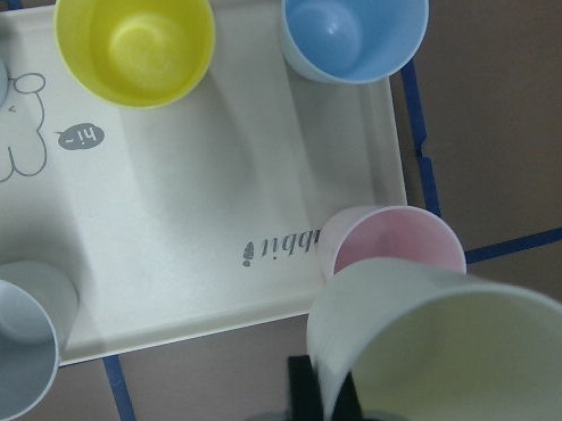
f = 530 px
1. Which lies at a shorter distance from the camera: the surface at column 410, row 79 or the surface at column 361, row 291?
surface at column 361, row 291
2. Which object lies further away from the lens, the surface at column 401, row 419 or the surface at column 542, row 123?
surface at column 542, row 123
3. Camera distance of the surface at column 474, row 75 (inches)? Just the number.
14.5
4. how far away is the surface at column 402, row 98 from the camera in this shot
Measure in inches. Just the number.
14.3
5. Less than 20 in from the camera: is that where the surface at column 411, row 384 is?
Yes.
